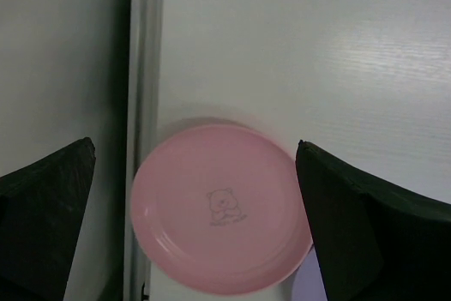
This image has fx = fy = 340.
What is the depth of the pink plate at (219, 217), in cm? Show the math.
Actual span: about 19.8 cm
Edge pixels: (197, 127), (236, 293)
Apparent span = sqrt((236 - 197)^2 + (293 - 127)^2) = 171 px
Depth = focal length * actual span / apparent span = 340 * 19.8 / 171 = 39.4 cm
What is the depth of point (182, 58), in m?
0.357
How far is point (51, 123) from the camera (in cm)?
32.9
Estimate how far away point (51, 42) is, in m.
0.314
